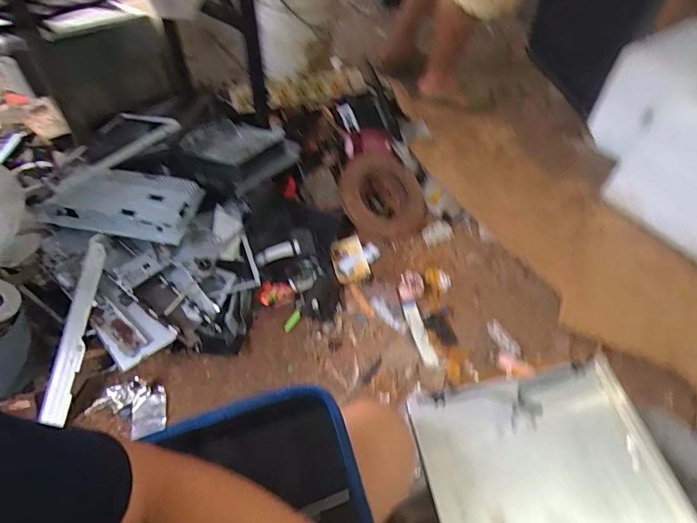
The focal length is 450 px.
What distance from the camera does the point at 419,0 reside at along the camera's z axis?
4.858 ft

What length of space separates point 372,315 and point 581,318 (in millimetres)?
508

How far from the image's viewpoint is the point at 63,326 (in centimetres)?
93.2

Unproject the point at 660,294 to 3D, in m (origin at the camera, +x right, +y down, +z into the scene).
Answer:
(0.798, 0.084, 1.155)

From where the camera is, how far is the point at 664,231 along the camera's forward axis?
1246 mm

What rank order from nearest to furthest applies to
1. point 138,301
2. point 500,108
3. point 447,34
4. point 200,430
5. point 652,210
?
1. point 200,430
2. point 138,301
3. point 652,210
4. point 447,34
5. point 500,108

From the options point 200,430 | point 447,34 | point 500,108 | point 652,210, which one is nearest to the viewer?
point 200,430

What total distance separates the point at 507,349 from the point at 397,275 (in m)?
0.310

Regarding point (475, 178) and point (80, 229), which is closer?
point (80, 229)

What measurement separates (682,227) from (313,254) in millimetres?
1002

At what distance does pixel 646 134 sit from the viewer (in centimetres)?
119.7

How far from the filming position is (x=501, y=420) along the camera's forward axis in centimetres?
55.5

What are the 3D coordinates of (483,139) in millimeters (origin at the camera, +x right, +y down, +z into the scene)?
(431, -388, 1437)

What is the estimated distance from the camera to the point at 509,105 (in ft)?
5.258

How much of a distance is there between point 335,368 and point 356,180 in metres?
0.514

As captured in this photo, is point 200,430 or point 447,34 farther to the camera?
point 447,34

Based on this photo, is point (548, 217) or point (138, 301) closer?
point (138, 301)

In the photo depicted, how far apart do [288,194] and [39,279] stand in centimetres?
62.3

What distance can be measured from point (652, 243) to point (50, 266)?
1.506 metres

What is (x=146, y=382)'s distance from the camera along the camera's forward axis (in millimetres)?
955

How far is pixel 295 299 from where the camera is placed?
1.080 meters

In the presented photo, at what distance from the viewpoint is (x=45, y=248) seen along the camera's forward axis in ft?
3.282

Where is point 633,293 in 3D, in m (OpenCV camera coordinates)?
(0.730, 0.081, 1.157)
